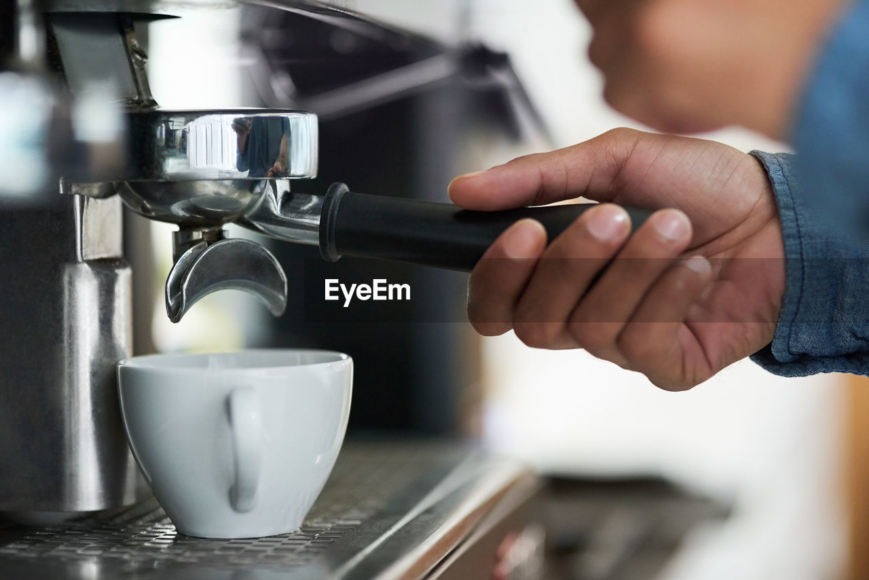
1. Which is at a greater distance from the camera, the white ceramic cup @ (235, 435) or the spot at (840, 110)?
The white ceramic cup @ (235, 435), it's more distant.
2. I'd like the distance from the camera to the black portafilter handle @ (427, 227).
About 52.1 centimetres from the camera.
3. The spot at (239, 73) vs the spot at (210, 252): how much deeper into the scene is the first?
It's 8.7 centimetres farther away.
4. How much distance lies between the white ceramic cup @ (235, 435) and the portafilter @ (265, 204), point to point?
I'd say 8.5 centimetres.
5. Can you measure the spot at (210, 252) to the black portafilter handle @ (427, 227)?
Somewhere around 8.7 centimetres.
